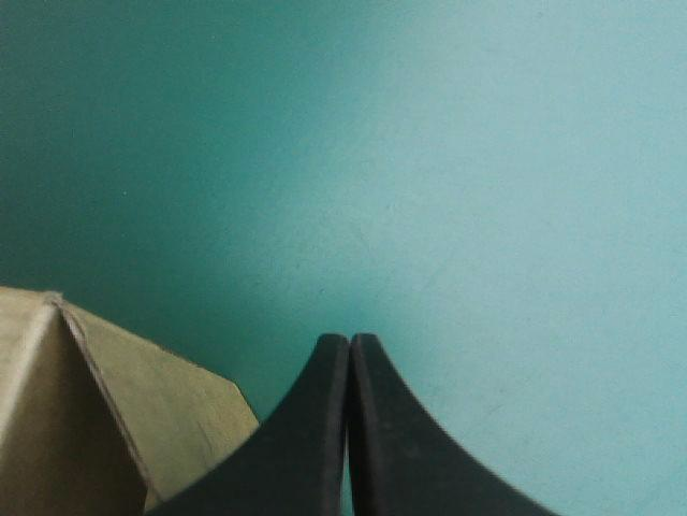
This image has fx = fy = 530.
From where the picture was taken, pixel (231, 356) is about 28cm away.
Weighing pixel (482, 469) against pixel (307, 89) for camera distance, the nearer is pixel (482, 469).
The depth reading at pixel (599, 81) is 29cm.
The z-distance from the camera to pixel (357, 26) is 30cm.
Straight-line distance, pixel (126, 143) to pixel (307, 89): 10cm.
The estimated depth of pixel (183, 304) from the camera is 28cm.
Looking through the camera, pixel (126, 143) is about 29cm away.
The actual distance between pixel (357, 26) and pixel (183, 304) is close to 18cm.
